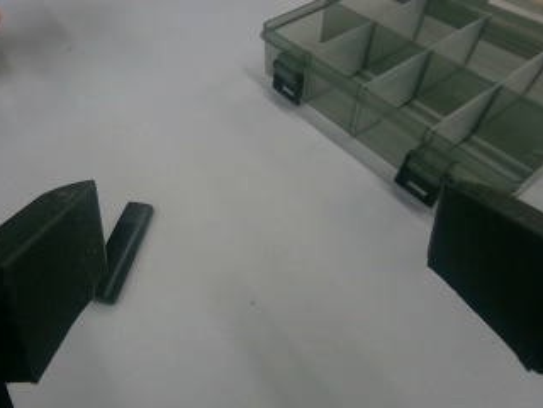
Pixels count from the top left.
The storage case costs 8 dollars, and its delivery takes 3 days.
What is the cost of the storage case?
8 dollars
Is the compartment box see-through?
Yes, it is.
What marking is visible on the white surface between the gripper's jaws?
A tiny dark speck
Please report the distance between the lens and the surface at (511,369). Report lengths in cm.
Looks like 17.3 centimeters.
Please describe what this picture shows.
A transparent compartment box and a small dark bar rest on a white surface, with two black gripper jaws visible at the sides.
Looking at this photo, what's the depth of the surface at (270,198) (cm)?
The surface at (270,198) sits about 22.7 centimeters away.
